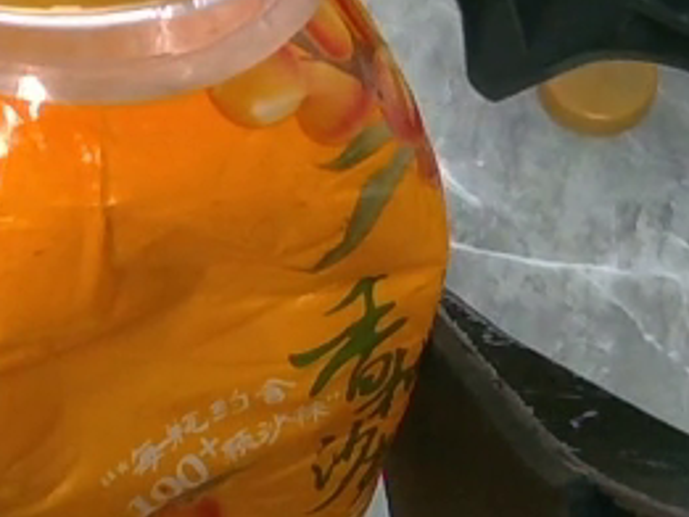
depth of the point at (352, 484) - 119 millimeters
distant one of the point at (170, 85), the point at (682, 141) - The point at (682, 141)
Distance (the point at (352, 484), the point at (170, 85)) - 59 millimeters
est. distance the point at (597, 462) to the point at (682, 141) - 321 millimeters
